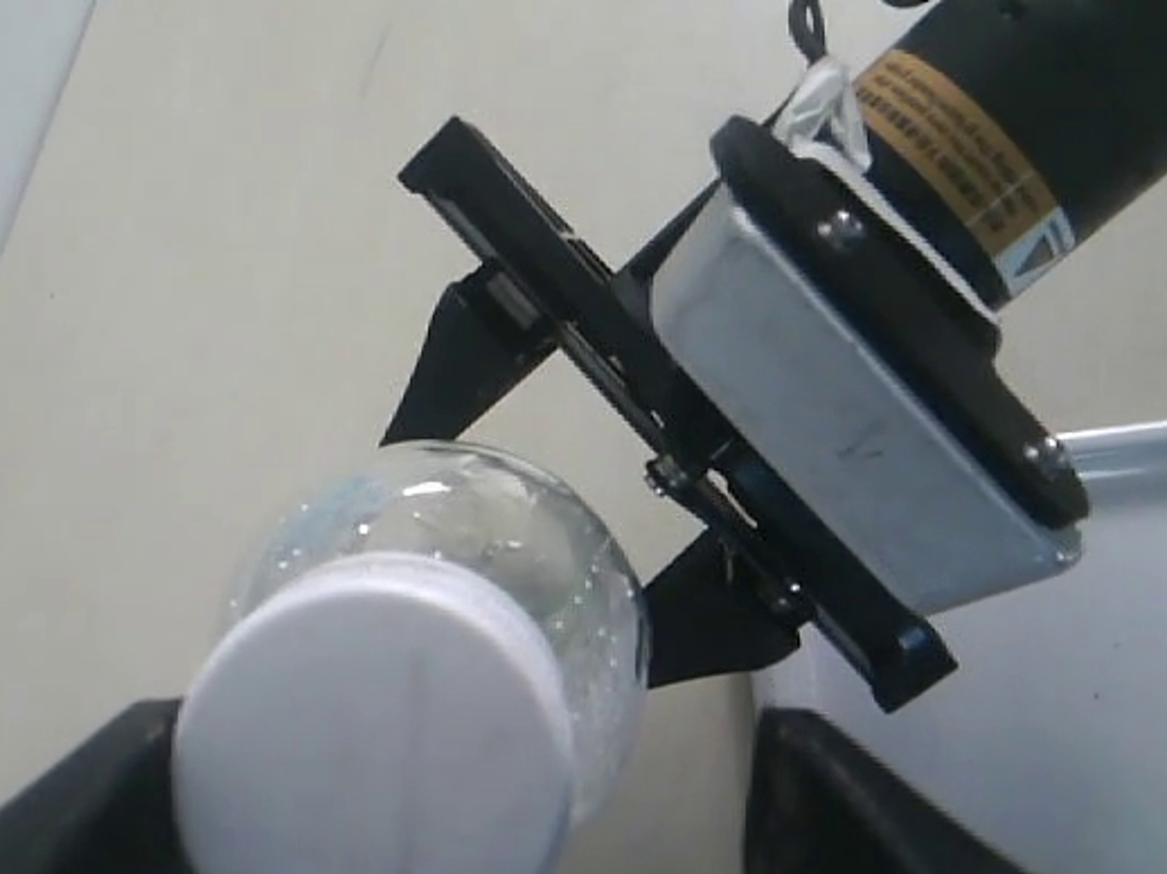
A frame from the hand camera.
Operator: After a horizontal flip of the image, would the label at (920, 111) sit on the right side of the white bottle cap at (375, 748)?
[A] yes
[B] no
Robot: [B] no
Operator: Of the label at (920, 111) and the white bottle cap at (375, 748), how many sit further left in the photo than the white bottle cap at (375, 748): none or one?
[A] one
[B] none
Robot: [B] none
